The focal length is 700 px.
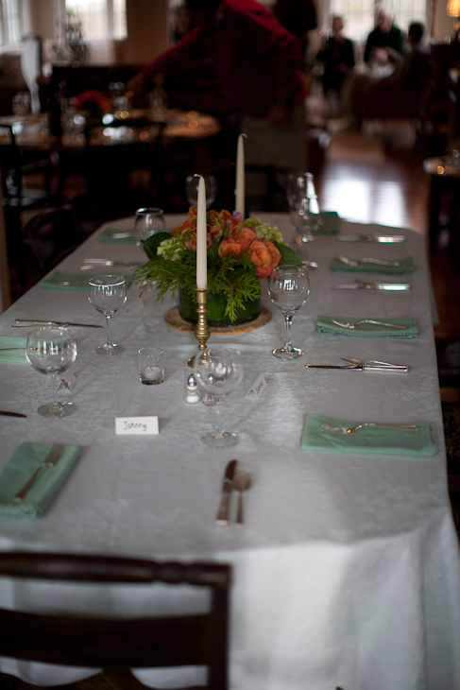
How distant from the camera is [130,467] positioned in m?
1.21

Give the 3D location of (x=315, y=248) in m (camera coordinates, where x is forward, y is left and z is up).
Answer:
(2.58, -0.32, 0.35)

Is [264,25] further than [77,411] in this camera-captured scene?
Yes

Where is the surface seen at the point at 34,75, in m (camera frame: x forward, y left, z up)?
(9.03, 2.51, 3.46)

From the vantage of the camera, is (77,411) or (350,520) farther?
(77,411)

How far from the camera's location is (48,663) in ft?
3.11

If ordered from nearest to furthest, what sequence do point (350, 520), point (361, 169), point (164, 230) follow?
point (350, 520)
point (164, 230)
point (361, 169)

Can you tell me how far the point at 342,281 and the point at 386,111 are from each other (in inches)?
375

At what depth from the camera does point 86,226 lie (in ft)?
18.1

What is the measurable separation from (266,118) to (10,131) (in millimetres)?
1439

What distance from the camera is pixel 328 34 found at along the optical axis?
1275 centimetres

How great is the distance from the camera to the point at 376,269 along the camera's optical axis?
229 cm

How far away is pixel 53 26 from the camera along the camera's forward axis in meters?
12.0

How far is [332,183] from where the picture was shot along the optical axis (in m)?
7.40

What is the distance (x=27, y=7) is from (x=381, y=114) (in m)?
6.12

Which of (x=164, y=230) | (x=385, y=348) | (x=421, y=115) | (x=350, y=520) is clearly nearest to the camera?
(x=350, y=520)

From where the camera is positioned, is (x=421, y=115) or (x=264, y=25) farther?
(x=421, y=115)

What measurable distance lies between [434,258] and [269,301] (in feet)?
10.3

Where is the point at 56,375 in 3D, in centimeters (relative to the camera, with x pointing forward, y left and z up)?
(140, 35, -6)

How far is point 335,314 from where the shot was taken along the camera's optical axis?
195 centimetres

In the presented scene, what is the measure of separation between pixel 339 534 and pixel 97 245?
1.81 m

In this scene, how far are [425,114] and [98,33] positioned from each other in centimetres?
619

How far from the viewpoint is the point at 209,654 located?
927 mm
